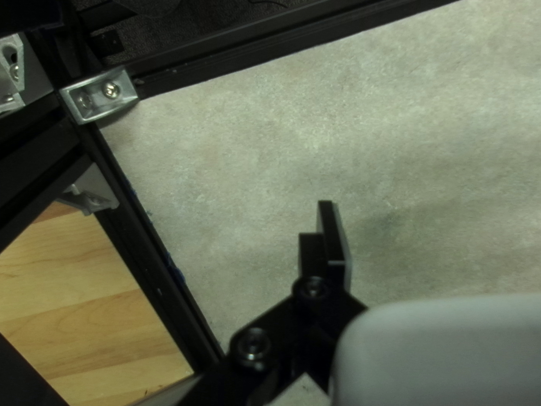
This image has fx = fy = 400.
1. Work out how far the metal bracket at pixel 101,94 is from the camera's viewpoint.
21.8 centimeters
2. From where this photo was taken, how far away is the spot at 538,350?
6.8 centimeters
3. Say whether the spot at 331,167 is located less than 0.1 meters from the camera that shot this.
No
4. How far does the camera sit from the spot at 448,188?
25.1 centimeters
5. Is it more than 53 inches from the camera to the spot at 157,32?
No
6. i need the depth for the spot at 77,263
28.5 centimeters
